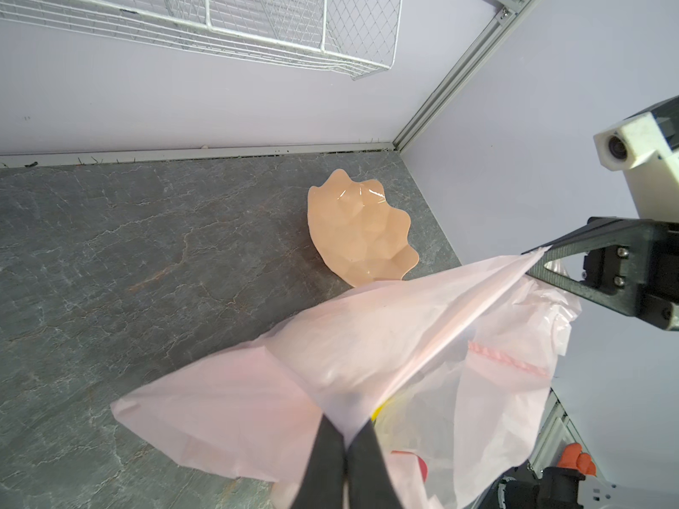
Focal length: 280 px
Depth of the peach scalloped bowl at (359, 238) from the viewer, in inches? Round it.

24 inches

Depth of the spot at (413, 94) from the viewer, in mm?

714 millimeters

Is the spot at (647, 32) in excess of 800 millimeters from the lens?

nope

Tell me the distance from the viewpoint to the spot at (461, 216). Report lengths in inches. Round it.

30 inches

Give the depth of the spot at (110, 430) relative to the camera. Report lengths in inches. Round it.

13 inches

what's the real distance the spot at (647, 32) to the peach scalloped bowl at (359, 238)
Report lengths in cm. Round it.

59 centimeters

